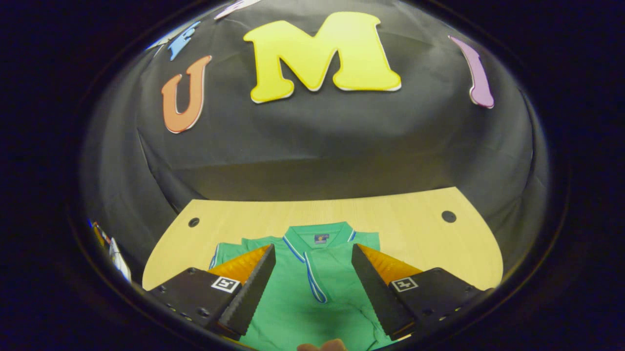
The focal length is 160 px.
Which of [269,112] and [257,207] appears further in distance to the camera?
[257,207]

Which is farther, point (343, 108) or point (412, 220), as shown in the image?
point (412, 220)

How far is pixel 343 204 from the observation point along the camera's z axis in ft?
1.551

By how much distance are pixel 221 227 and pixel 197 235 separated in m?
0.103

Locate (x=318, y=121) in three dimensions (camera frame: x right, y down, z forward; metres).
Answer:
(0.009, -0.149, 0.328)

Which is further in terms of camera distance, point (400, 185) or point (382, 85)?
point (400, 185)

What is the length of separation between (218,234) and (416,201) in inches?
25.28

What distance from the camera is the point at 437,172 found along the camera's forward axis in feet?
1.257

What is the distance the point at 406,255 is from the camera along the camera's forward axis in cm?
27.5

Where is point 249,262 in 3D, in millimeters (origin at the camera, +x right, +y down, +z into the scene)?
(-53, 77, 103)

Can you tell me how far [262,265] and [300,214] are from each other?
0.352 m

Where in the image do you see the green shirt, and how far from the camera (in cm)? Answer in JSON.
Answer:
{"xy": [312, 292], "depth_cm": 22.6}

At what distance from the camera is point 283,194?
0.489 metres

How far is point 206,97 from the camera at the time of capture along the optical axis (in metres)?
0.300

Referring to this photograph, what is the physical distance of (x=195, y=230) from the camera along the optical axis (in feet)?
1.297

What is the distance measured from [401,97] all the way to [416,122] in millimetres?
77

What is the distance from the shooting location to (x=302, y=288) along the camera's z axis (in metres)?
0.238

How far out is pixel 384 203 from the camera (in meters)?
0.449
